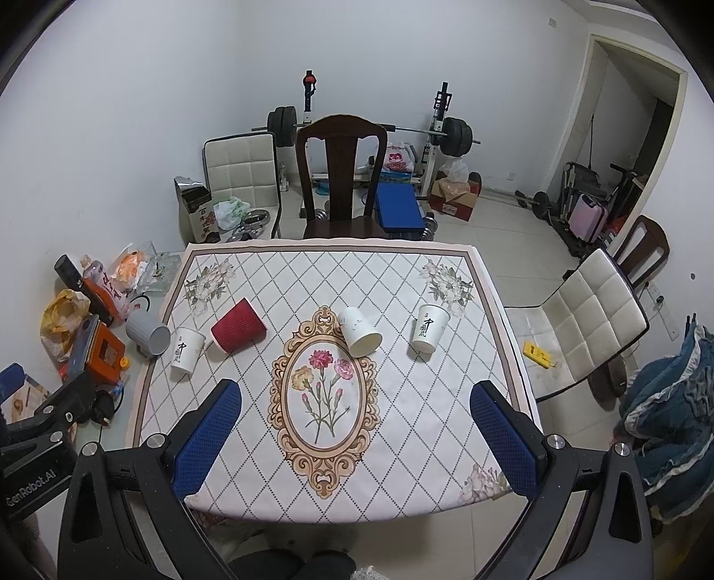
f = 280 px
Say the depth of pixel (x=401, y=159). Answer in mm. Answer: Roughly 1911mm.
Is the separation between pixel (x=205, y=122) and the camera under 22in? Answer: Nope.
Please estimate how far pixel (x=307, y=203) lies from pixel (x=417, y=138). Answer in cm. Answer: Roughly 143.9cm.
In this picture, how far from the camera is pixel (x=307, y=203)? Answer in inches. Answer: Roughly 51.3in.
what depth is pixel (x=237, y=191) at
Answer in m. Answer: Roughly 1.328m.
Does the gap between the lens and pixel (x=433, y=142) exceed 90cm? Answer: Yep.
